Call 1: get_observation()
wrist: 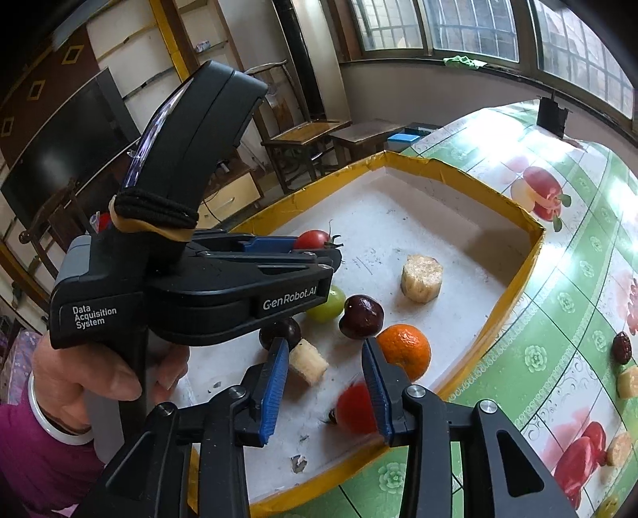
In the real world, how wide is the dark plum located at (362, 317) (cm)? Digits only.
2.6
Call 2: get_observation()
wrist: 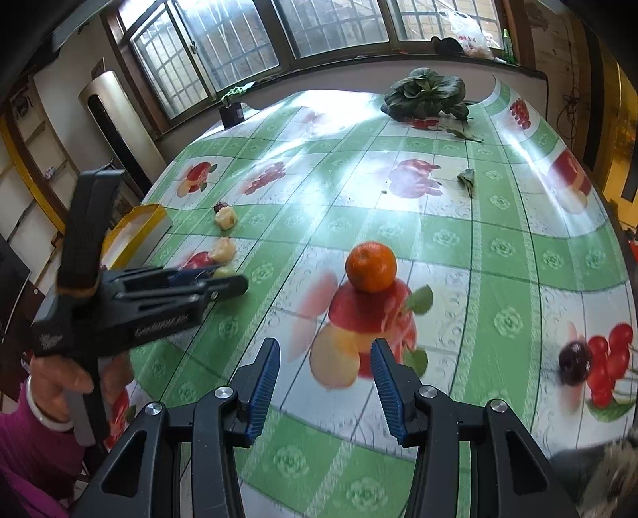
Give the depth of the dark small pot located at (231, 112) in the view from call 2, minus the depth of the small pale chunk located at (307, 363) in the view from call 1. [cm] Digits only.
32.5
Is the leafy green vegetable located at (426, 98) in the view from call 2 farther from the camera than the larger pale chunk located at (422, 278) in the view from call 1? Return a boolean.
true
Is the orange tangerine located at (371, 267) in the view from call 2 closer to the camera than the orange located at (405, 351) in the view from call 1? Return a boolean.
false
